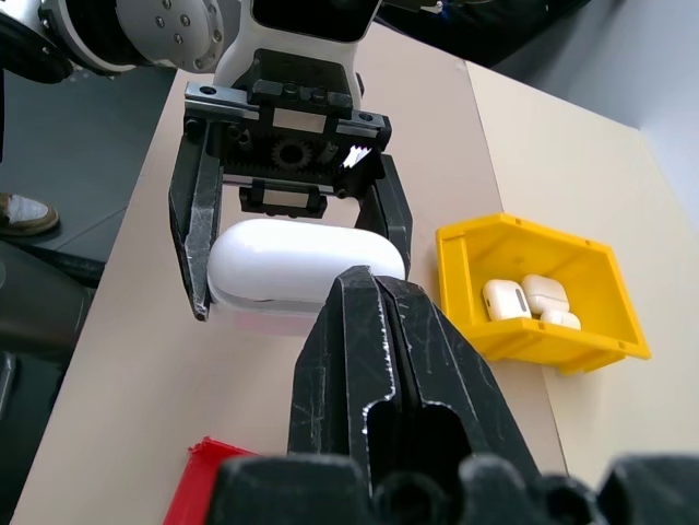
is the spot at pixel (356, 103) further away than 10 centimetres from cam
True or false?
True
is the spot at pixel (377, 249) further away than 28 centimetres from cam
True or false?
False
is the spot at pixel (130, 45) further away than 50 centimetres from cam
True or false?
False
is the spot at pixel (74, 503) further away than 10 centimetres from cam
True or false?
True
is the spot at pixel (524, 340) further away than 14 centimetres from cam
True or false?
True
is the spot at pixel (547, 319) further away than 65 centimetres from cam
True or false?
False
